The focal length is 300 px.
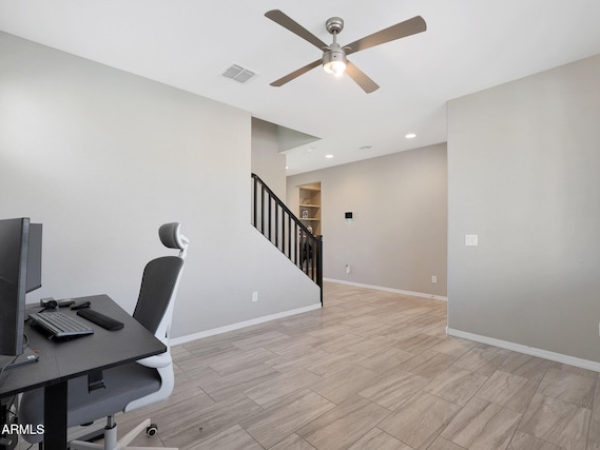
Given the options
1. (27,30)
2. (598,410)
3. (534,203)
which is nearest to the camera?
(598,410)

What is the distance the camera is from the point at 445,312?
4383 mm

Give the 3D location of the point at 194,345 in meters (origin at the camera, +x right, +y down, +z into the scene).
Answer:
(-1.12, 1.28, 3.20)

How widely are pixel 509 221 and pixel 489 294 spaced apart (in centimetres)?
80

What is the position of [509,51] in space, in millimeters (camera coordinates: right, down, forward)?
(1793, -1486, 2509)

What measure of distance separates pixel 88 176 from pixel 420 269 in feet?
16.8

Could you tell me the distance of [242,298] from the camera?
3771 mm

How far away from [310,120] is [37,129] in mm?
2920

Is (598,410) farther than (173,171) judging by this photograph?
No

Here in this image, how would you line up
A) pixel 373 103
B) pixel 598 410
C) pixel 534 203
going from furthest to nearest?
pixel 373 103, pixel 534 203, pixel 598 410

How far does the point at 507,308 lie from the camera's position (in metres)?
3.05

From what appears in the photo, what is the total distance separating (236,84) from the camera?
3.16 meters

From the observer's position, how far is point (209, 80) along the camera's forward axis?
10.1 ft

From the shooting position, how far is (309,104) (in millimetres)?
3633

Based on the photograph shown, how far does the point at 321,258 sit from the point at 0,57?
4.15 metres

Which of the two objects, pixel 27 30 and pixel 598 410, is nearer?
pixel 598 410

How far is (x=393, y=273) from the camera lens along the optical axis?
19.2 feet

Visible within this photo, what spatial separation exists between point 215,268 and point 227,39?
7.64 feet

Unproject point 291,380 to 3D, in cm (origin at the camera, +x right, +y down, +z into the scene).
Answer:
(-7, 127, 242)

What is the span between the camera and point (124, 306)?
2.93 meters

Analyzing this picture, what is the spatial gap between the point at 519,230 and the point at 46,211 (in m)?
4.38

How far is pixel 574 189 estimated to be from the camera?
268cm

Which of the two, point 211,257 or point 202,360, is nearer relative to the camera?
point 202,360
